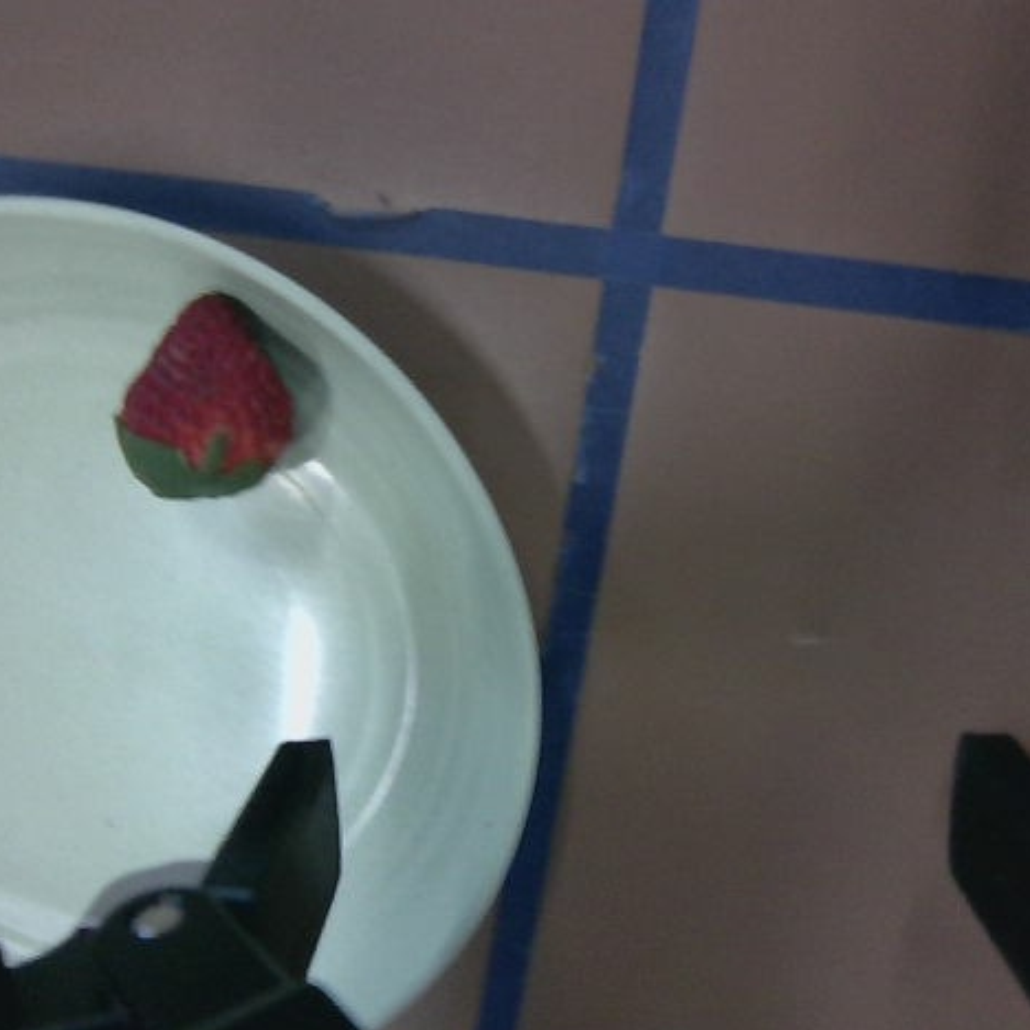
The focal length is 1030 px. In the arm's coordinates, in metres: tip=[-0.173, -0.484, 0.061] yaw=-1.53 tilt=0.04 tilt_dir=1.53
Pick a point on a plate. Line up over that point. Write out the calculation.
Plate: at (89, 654)
Where the gripper would land: (640, 653)
Error right in the image ≈ -0.117 m
Error up in the image ≈ 0.000 m
Image right, in the arm's axes = (cos(yaw), sin(yaw)) = (cos(-1.53), sin(-1.53)) = (0.041, -0.999)
Image up, in the arm's axes = (-sin(yaw), cos(yaw)) = (0.999, 0.041)
Move = error right · image right + error up · image up = -0.117 · (0.041, -0.999) + 0.000 · (0.999, 0.041) = (-0.005, 0.117) m
Target = tip + move = (-0.173, -0.484) + (-0.005, 0.117) = (-0.178, -0.367) m
Length of the move = √((-0.005)² + 0.117²) = 0.117 m
Lined up before moving (within 0.02 m)? 0.117 ≥ 0.02, so no
